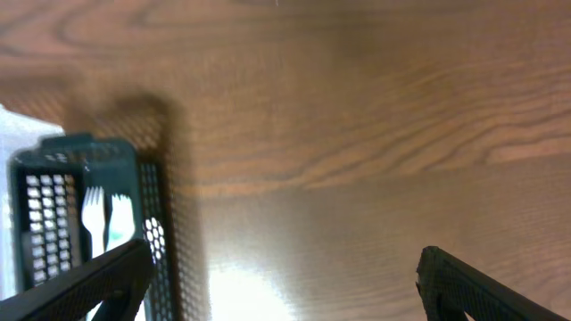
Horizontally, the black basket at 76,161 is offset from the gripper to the left.
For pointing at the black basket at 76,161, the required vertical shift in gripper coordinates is down.
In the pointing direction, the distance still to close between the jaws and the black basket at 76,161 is 9.0 in.
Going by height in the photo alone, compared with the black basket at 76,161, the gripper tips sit lower.
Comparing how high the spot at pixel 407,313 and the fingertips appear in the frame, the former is lower.
